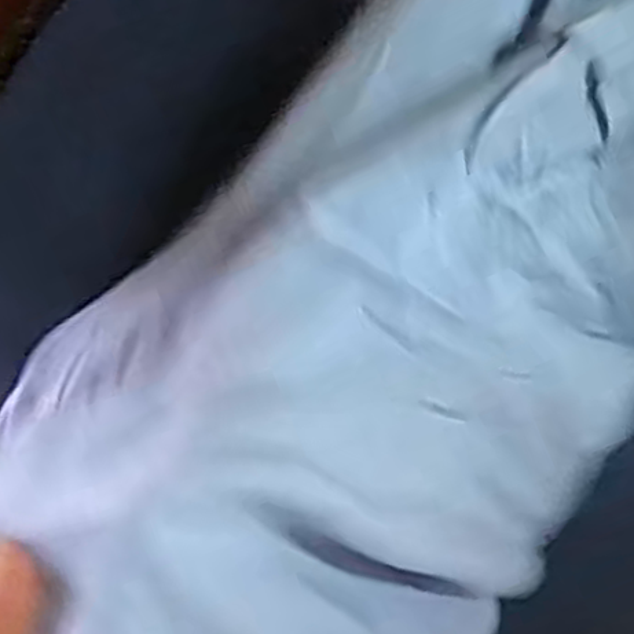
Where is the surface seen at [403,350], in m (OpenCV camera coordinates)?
(0.033, 0.012, 0.355)

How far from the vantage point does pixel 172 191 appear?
19.43 inches

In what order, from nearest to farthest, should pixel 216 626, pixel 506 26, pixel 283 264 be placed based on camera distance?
pixel 216 626 → pixel 283 264 → pixel 506 26

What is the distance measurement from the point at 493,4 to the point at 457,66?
2.8 cm

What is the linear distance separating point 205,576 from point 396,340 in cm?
12.4

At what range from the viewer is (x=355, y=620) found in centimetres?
32.4

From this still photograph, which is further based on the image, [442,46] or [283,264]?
[442,46]

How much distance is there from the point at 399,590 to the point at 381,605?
1.0cm

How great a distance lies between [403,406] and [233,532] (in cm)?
9.3

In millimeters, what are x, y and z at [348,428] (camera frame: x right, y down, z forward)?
(11, 37, 318)

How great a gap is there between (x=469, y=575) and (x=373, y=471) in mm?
74

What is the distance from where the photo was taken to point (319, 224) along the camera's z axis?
0.356 metres

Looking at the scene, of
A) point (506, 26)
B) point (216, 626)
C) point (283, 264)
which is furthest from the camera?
point (506, 26)

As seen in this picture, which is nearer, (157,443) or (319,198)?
(157,443)

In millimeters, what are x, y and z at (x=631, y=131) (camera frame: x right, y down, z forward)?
(132, -78, 394)

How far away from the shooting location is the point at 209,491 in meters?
0.267

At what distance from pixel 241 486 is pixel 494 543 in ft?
0.479

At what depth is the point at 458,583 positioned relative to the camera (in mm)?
365

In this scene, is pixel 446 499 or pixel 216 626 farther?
pixel 446 499

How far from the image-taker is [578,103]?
0.373 metres

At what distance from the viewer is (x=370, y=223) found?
36.2cm

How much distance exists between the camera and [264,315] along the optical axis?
343 millimetres

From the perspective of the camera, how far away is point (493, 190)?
1.258 ft
